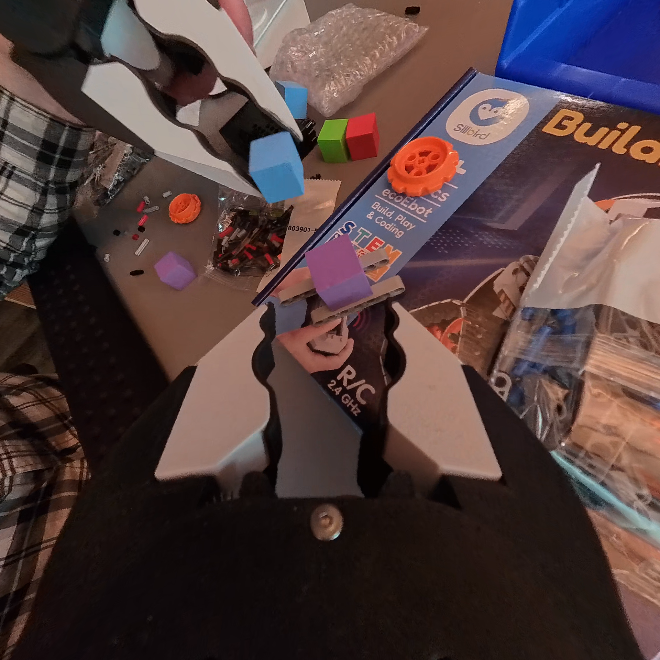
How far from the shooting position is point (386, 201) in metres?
0.179

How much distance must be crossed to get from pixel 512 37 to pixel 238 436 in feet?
0.906

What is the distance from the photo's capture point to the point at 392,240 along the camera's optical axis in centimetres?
16.8

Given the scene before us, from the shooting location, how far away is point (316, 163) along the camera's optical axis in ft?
0.955

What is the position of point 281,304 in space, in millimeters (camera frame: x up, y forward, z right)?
(16, 176, -31)

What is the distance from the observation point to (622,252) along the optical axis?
0.098 metres

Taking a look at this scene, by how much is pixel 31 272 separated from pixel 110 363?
0.207 meters

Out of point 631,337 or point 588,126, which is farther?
point 588,126

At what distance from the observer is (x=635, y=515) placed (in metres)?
0.083

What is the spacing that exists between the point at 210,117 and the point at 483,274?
1.430 feet

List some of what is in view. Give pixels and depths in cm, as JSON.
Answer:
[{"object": "parts bag", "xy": [589, 321], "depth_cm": 9.6}, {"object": "purple cube", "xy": [337, 275], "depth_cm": 13.5}, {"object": "orange wheel", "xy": [184, 208], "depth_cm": 32.3}, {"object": "blue cube", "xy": [276, 167], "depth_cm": 15.9}]

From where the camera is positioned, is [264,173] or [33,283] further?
[33,283]

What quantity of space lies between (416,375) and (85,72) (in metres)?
0.222

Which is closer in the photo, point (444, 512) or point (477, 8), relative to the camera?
point (444, 512)

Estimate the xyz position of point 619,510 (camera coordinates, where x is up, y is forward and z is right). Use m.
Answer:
(-0.056, 0.086, 0.089)

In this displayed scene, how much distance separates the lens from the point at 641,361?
0.087 metres

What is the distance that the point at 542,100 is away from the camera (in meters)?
0.165

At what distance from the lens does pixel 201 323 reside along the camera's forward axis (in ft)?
0.905
